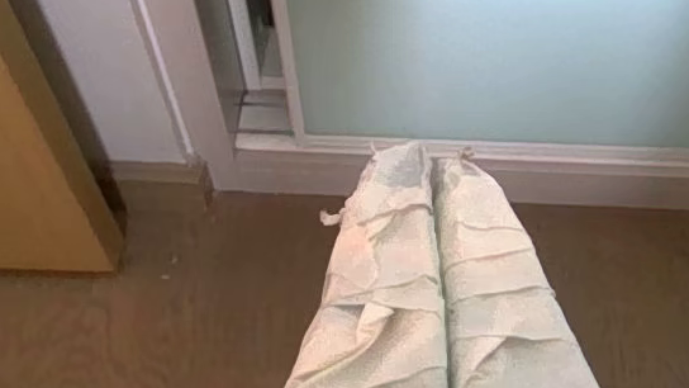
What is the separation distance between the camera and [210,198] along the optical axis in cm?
95.7

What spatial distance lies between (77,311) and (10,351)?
0.078 m

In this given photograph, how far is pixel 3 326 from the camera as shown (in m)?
0.873

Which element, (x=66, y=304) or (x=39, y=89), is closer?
(x=39, y=89)

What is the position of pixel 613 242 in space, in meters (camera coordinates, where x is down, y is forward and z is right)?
(0.054, 0.903, 0.297)

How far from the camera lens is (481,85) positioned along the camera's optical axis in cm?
82.8

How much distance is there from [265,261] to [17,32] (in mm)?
371

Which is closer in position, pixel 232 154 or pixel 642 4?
pixel 642 4

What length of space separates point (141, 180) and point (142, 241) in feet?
0.226

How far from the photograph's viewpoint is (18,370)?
0.843 m

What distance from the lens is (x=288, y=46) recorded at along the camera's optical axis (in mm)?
802

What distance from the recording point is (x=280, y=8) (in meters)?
0.763

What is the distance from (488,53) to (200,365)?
0.423 meters

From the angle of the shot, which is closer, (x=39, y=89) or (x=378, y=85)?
(x=39, y=89)

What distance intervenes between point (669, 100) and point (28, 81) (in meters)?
0.604

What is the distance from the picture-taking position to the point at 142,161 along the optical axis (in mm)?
907

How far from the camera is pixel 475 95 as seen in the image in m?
0.839

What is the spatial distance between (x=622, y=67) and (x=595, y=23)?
0.066 meters

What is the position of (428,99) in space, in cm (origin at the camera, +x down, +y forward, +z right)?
(-9.7, 84.9, 8.7)

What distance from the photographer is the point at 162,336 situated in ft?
2.808

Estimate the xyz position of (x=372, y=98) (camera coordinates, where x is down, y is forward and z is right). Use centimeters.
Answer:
(-9.9, 85.6, 3.0)
